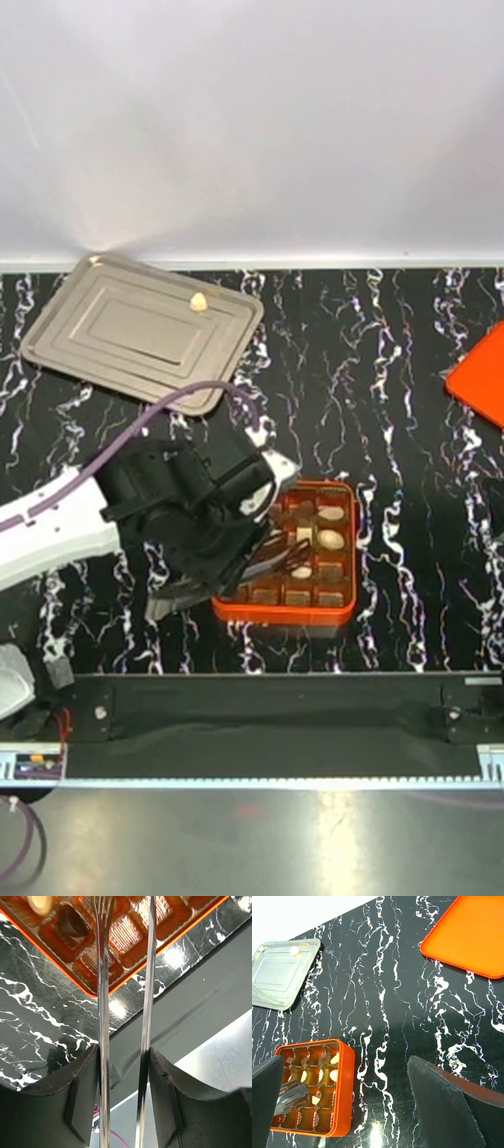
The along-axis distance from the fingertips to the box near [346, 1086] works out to 12 cm.
